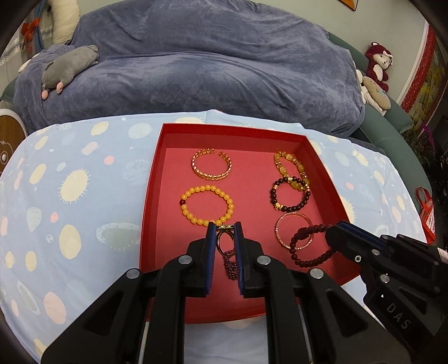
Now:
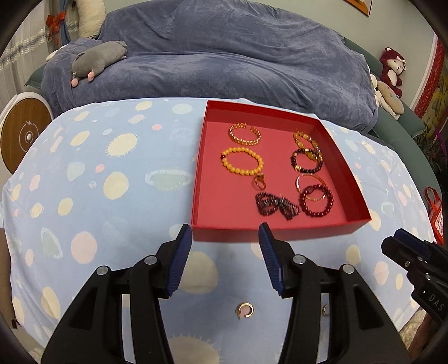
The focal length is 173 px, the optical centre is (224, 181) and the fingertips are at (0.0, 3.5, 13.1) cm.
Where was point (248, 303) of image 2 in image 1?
out of view
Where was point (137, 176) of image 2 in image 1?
[89, 230]
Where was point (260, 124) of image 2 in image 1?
[232, 146]
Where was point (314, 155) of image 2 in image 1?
[299, 184]
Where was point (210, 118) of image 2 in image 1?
[168, 145]
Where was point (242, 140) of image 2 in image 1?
[207, 174]
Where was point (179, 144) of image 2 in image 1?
[133, 184]
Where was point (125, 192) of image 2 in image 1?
[79, 251]
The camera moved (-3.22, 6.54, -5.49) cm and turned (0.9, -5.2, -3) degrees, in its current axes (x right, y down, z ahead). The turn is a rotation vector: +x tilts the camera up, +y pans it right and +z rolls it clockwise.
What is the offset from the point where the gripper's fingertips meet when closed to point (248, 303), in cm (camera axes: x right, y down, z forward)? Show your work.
In image 1: out of view, so can't triangulate
Depth ≈ 15.0 cm
Right of the camera ≈ 2.6 cm
Down from the camera ≈ 13.0 cm
From the fingertips = (right, down, depth) − fingertips = (2.6, 13.0, 15.0) − (0.0, 3.5, 13.1) = (2.6, 9.5, 1.9) cm
Between the fingers? no
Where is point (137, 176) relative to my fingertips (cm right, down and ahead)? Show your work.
In image 1: (89, 230)
Lens distortion: too large to triangulate
Depth ≈ 23.4 cm
Right of the camera ≈ -12.9 cm
Down from the camera ≈ -0.8 cm
From the fingertips = (right, down, depth) − fingertips = (-12.9, -0.8, 23.4) − (0.0, 3.5, 13.1) = (-12.9, -4.3, 10.3) cm
Between the fingers? no
